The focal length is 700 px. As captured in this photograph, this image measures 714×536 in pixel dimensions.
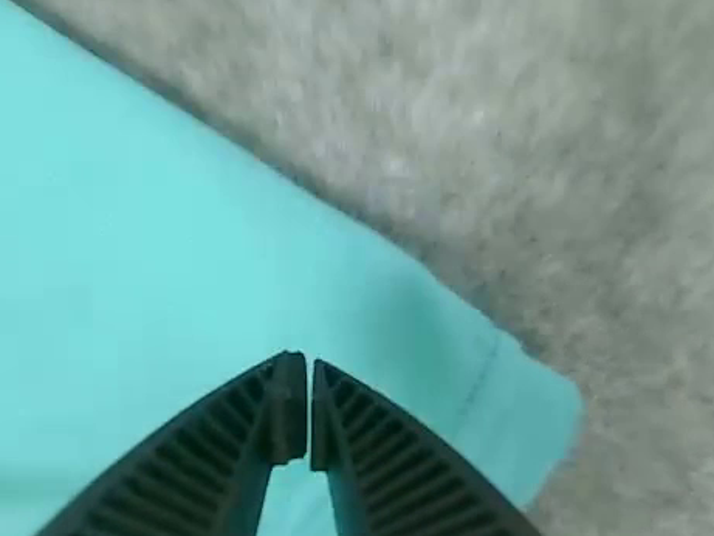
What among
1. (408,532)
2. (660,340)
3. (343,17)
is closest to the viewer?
(408,532)

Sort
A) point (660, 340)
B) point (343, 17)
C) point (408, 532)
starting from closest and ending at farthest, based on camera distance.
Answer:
point (408, 532) < point (343, 17) < point (660, 340)

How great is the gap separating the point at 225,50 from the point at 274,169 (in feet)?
0.100

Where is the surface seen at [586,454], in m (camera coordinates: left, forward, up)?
(-0.067, 0.204, -0.054)

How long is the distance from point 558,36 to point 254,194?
0.089 meters

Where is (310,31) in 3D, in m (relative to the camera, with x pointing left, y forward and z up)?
(0.011, 0.171, 0.058)

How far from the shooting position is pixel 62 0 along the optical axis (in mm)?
159

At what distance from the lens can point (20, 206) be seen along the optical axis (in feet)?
0.548

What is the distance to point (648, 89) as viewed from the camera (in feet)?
0.624

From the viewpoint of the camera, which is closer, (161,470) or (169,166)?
(161,470)

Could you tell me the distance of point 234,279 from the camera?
0.583ft

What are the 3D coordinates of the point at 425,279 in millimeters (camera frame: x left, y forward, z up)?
(-18, 186, -3)

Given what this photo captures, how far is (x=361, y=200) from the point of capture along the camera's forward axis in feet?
0.591

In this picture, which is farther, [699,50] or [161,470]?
[699,50]

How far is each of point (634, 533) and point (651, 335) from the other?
0.201ft

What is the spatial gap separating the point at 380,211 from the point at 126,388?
0.256 feet

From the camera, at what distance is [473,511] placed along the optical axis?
92 millimetres

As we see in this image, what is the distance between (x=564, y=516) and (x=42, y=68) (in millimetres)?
184

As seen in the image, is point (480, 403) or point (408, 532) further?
point (480, 403)

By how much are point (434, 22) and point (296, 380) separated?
0.330 ft

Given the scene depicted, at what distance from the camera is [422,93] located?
0.586 ft

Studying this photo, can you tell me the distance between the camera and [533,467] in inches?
7.64

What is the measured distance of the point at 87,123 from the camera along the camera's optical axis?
168 millimetres
